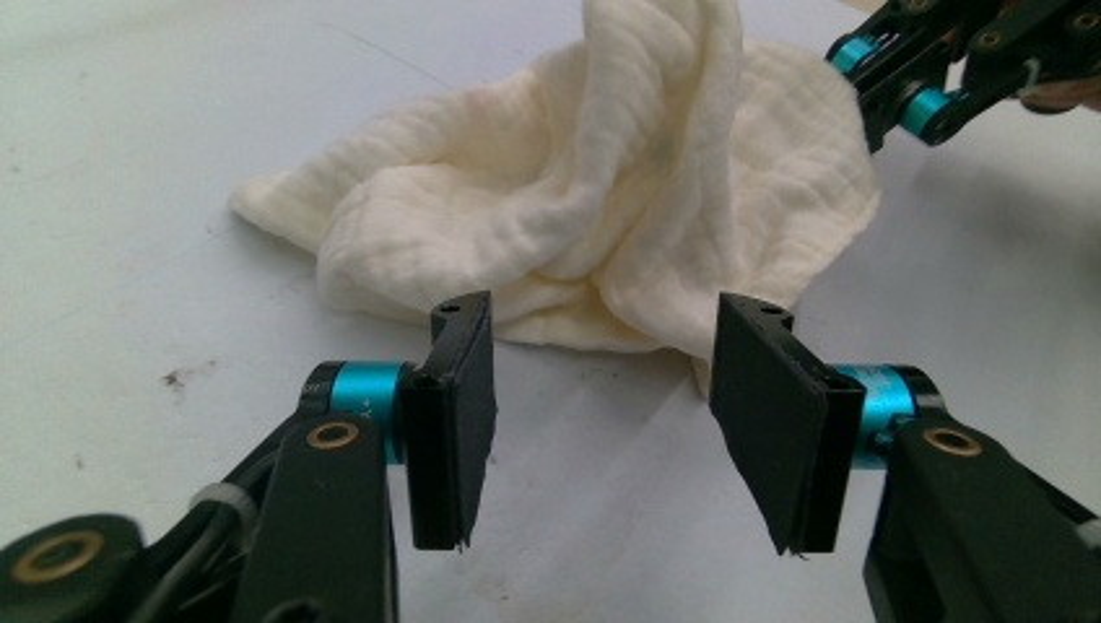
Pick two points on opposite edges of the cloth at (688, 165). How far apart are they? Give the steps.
Real size ~ 15.2 cm
Edge pixels: (401, 319), (845, 81)
Size in pixels = sqrt((845 - 401)**2 + (319 - 81)**2) = 504 px
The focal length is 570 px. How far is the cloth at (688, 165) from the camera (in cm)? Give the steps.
Depth = focal length * real size / size in pixels = 570 * 15.2 / 504 = 17.2 cm
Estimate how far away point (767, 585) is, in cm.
14.3
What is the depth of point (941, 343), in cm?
20.9
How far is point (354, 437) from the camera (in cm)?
6.8
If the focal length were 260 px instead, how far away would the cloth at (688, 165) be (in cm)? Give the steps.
Depth = focal length * real size / size in pixels = 260 * 15.2 / 504 = 7.8 cm
